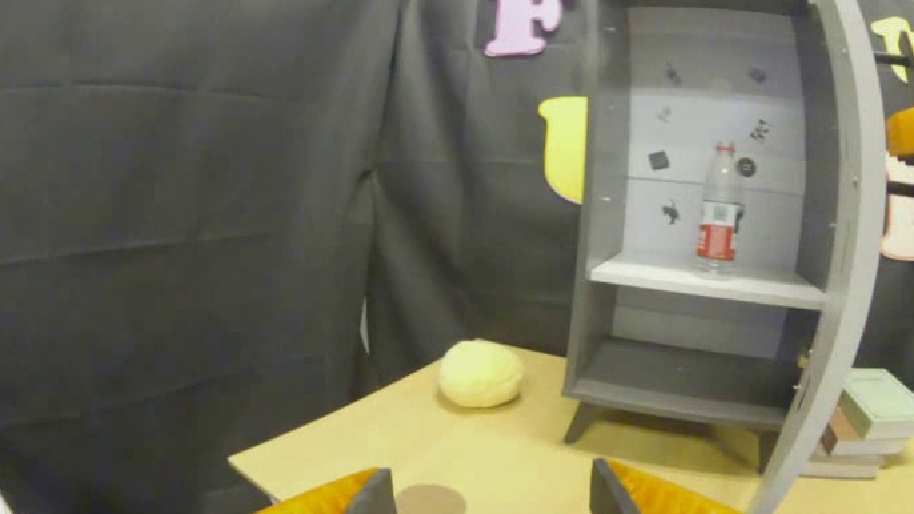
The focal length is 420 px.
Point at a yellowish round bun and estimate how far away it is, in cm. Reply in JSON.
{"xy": [480, 372], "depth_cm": 78.2}
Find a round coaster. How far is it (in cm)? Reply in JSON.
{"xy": [427, 505], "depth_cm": 50.5}
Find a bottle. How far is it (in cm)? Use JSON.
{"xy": [724, 185], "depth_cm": 55.8}
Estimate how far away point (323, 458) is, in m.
0.591
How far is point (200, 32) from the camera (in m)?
0.726
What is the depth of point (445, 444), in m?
0.671
